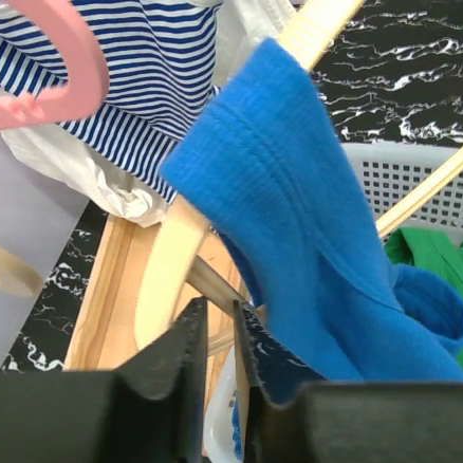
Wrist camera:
[request] Project the fingertip-to-blue-and-white striped garment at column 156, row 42 vector onto the approach axis: how long is it?
[reply] 30.7 centimeters
[request] how far is the blue cloth at column 262, row 164 away from the gripper tips
[reply] 6.6 centimeters
[request] Is the gripper currently to the right of the blue-and-white striped garment, so that it must move left? Return a boolean.
[reply] True
